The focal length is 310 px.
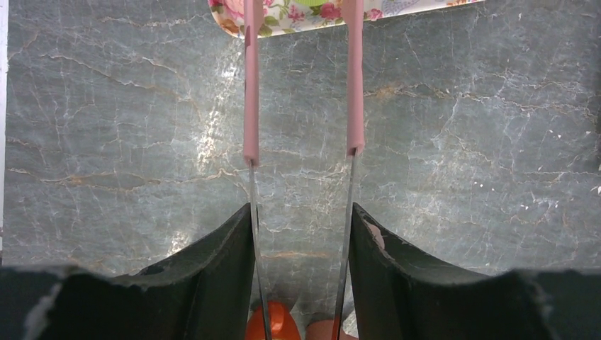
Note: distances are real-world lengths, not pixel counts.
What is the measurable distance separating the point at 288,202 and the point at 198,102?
4.53 inches

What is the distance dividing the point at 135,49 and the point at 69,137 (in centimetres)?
9.2

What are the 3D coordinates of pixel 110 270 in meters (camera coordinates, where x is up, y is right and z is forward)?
(-0.098, -0.193, 0.300)

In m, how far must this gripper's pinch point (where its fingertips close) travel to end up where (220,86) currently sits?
0.135

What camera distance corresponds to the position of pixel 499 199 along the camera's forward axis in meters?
0.296

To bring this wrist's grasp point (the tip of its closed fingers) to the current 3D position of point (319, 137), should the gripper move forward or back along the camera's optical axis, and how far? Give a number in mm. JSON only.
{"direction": "forward", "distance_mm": 108}

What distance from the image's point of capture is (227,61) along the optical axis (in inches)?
8.93

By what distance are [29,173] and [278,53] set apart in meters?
0.229

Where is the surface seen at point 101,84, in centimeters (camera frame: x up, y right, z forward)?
(6.5, -15.2, 22.7)

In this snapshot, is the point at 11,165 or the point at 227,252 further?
the point at 11,165

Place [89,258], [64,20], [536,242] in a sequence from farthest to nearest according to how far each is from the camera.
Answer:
1. [536,242]
2. [89,258]
3. [64,20]

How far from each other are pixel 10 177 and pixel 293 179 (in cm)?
23.5

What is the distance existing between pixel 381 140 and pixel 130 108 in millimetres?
204

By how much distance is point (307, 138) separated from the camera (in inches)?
10.12

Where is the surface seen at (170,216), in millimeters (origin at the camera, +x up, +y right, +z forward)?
(-41, -123, 279)

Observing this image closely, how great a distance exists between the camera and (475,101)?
25.3 centimetres

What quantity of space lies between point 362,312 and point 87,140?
9.88 inches

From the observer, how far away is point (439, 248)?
0.318 meters

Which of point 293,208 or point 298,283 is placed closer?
point 293,208

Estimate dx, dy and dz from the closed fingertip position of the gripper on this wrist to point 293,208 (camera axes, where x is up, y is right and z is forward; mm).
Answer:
(-16, -9, 136)

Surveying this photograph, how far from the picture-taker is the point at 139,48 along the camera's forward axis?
0.219 meters

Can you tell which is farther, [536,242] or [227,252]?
[536,242]

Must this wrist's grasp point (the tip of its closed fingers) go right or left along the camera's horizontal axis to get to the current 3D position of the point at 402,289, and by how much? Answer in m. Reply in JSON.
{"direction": "right", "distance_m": 0.022}

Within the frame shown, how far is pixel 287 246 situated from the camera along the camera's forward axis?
303mm

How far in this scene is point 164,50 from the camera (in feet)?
0.724

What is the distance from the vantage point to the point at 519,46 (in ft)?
0.777

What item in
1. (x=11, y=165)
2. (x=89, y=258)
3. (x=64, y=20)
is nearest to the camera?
(x=64, y=20)
